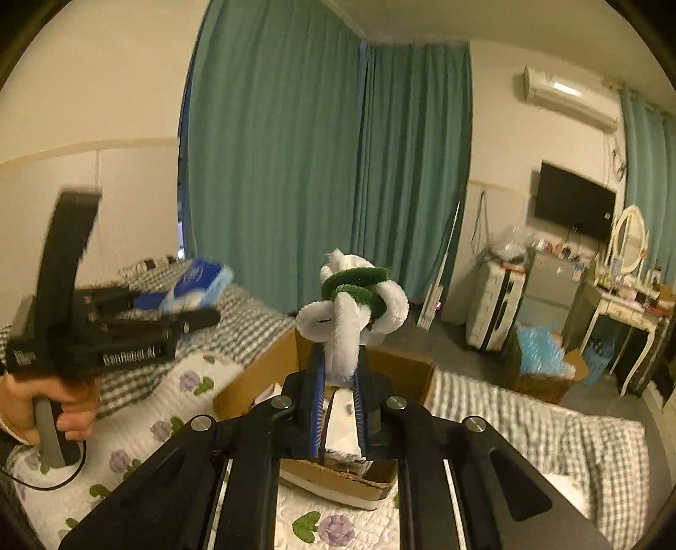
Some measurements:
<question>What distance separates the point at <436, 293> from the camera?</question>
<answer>1.95 m.</answer>
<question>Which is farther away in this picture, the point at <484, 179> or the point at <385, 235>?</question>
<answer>The point at <385, 235>.</answer>
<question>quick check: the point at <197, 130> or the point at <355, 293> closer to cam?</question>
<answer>The point at <355, 293>.</answer>
